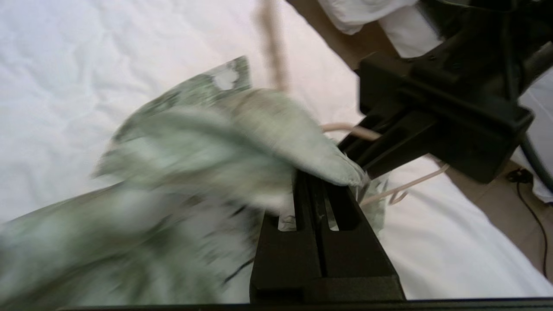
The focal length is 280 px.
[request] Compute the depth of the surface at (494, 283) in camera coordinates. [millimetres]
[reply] 360 millimetres
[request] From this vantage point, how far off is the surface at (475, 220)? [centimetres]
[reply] 39.3 centimetres
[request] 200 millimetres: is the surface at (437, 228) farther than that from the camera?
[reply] yes
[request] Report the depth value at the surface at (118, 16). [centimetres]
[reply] 49.0 centimetres
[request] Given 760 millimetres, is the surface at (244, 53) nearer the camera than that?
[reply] yes
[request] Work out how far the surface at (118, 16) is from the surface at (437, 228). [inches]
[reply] 24.2 inches
